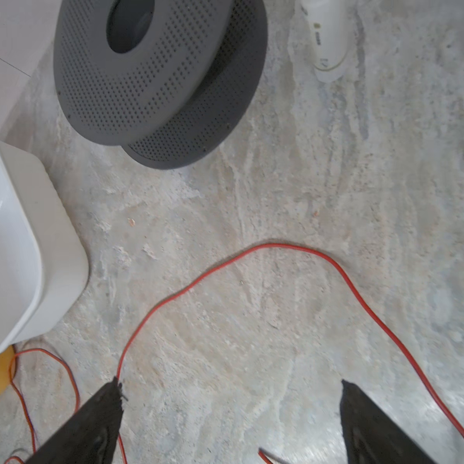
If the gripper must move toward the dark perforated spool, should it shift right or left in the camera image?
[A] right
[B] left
B
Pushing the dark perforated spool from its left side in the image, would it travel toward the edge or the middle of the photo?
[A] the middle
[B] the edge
A
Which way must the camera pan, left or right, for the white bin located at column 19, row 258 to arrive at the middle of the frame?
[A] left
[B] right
A
